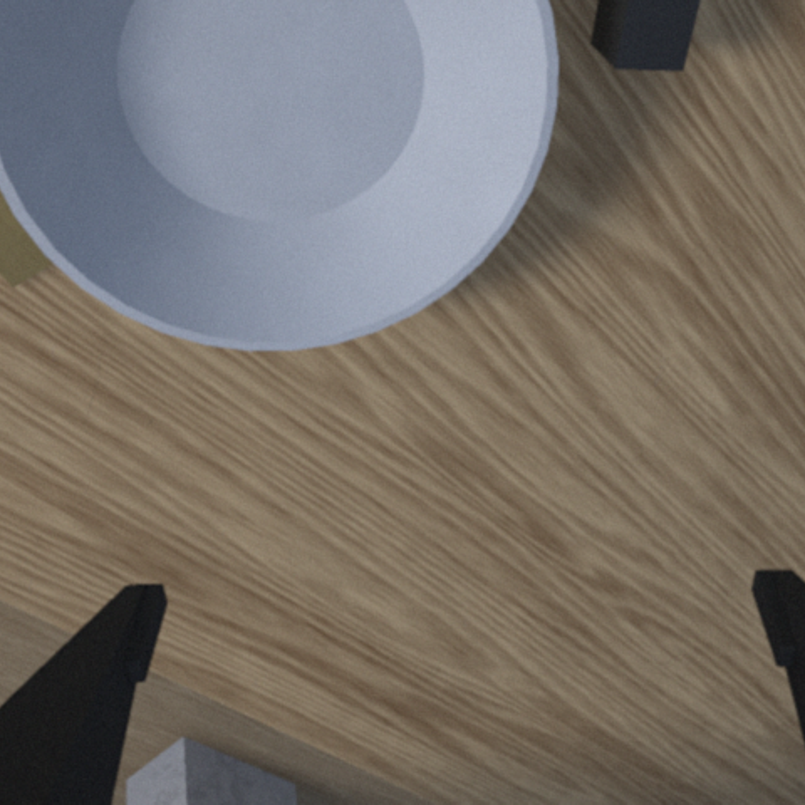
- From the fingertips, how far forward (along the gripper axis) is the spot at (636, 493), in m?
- 0.200 m
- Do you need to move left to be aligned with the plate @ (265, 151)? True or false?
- true
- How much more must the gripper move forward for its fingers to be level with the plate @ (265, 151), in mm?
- 159 mm
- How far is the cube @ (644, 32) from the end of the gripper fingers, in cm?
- 17.6 cm
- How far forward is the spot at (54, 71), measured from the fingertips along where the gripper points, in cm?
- 13.9 cm
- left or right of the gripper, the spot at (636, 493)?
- right
